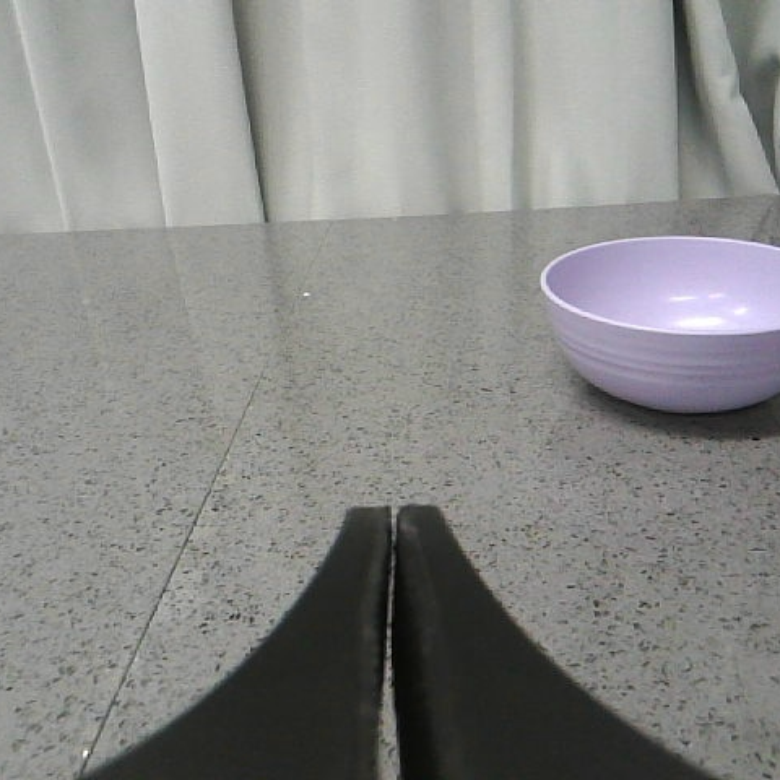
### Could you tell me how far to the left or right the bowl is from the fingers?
right: 10.9 cm

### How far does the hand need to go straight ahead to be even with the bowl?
22.7 cm

